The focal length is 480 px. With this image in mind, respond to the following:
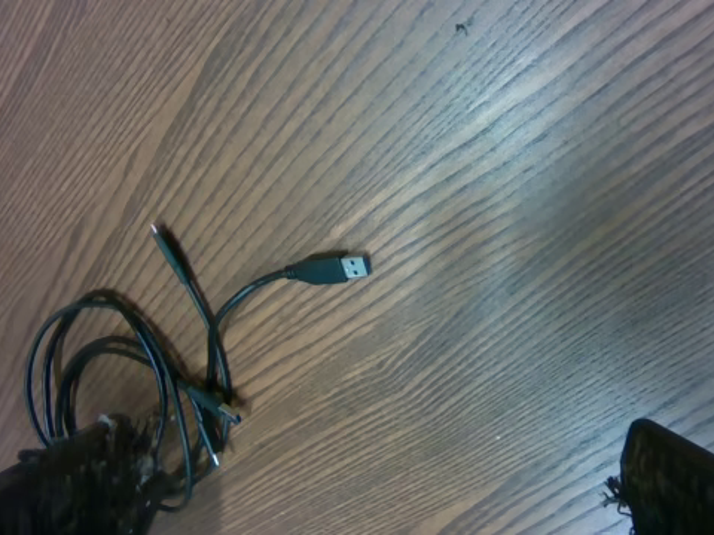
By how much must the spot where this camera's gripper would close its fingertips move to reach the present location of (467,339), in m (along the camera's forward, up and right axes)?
(0.153, -0.003, 0.051)

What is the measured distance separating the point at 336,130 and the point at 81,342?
9.89 inches

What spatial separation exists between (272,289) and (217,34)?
0.143 meters

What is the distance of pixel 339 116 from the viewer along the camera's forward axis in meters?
0.249

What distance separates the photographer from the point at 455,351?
25.1 cm

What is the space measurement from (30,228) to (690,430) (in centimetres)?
42.5

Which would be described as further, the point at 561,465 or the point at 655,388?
the point at 561,465

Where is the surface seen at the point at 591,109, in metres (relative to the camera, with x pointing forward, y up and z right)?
(0.204, 0.070, 0.103)

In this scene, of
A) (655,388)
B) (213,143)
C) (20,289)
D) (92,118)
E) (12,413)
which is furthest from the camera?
(12,413)

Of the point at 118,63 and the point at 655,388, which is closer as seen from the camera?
the point at 655,388

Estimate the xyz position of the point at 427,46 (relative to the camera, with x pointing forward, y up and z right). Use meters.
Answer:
(0.225, 0.105, 0.034)

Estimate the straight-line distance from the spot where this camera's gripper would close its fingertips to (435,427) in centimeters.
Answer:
18.3

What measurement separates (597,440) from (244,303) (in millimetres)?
209

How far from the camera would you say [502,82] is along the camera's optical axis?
216 millimetres

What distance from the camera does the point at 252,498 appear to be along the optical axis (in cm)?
33.0

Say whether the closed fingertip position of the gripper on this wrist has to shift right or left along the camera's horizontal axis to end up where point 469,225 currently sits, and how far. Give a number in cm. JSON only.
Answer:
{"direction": "right", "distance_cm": 4.9}

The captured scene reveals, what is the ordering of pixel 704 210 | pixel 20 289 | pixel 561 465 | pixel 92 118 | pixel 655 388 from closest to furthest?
pixel 704 210, pixel 655 388, pixel 561 465, pixel 92 118, pixel 20 289

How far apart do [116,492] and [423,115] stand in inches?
7.86

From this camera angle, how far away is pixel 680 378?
212 millimetres

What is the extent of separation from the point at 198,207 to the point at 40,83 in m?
0.140

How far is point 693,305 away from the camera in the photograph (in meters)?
0.204

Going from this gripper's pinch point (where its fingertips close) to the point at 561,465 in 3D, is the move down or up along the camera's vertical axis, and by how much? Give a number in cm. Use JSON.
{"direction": "down", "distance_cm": 6.9}

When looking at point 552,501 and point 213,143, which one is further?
point 213,143

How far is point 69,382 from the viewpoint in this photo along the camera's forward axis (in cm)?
36.9

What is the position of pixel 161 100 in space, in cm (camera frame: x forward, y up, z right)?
(29.0, 9.8, -11.4)

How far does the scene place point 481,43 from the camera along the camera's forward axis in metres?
0.216

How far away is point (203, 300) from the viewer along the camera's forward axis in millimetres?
309
